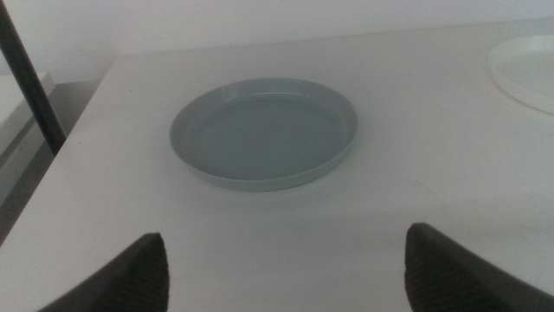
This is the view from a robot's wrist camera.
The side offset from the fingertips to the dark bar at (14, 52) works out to 9.8 inches to the left.
